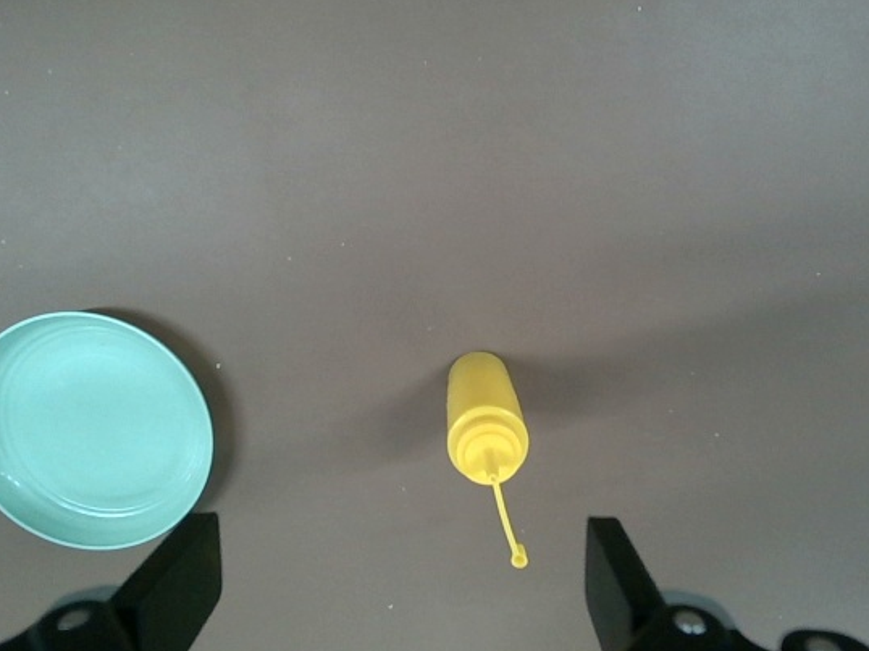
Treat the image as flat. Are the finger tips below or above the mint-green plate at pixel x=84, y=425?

Below.

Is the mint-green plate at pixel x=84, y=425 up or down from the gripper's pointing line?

down

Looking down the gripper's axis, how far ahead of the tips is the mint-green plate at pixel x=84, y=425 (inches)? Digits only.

13.3

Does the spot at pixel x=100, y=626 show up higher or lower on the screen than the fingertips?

Lower.

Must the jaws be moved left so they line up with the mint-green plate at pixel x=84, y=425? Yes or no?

Yes.

